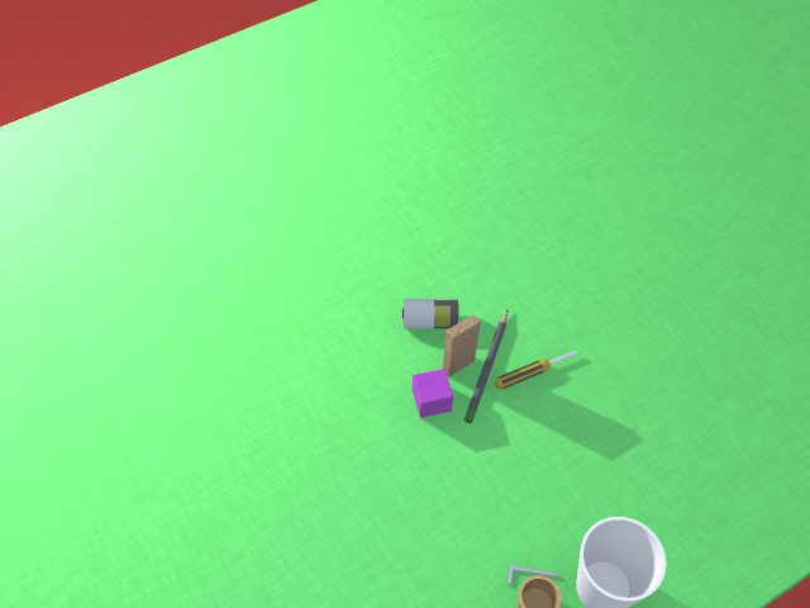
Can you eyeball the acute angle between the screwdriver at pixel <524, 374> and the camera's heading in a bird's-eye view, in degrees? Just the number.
64
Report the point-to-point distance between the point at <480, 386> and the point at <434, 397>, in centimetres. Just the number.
6.2
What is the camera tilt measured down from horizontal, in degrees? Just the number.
58
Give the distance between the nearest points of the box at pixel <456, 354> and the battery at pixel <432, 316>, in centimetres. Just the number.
2.8
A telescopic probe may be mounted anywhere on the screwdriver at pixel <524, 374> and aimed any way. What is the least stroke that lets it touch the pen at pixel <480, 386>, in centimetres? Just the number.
0.9
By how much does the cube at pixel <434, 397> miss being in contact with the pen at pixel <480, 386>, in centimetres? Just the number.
1.6
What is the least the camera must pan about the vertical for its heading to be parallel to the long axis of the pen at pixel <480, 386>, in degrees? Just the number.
18
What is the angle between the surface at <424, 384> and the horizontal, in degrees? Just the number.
1
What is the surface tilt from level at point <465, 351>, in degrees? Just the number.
90
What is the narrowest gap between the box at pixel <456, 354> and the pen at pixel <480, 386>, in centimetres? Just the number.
1.1
